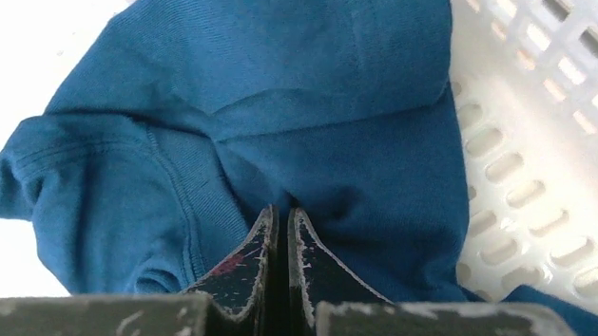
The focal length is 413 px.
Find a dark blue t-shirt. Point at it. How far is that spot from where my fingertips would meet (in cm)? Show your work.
Where the fingertips would meet: at (285, 216), depth ≈ 14.9 cm
Dark blue t-shirt: at (274, 90), depth ≈ 13.0 cm
Forward = object depth - fingertip depth = 13.0 - 14.9 = -1.9 cm
Right of the fingertips ≈ -0.3 cm
Down from the fingertips ≈ -4.2 cm
Total distance = √(forward² + right² + down²) = √((-1.9)² + (-0.3)² + (-4.2)²) = 4.6 cm
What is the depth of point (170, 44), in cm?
13.6
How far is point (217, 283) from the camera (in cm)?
8.0
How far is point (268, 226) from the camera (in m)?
0.12
